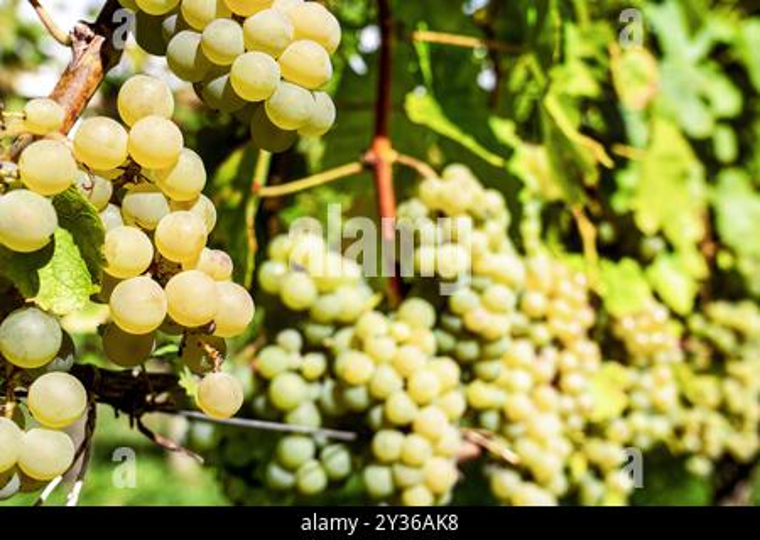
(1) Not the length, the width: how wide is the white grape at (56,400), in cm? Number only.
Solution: 1.5
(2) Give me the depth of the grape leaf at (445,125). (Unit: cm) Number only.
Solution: 66.5
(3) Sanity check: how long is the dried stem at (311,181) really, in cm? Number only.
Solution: 4.7
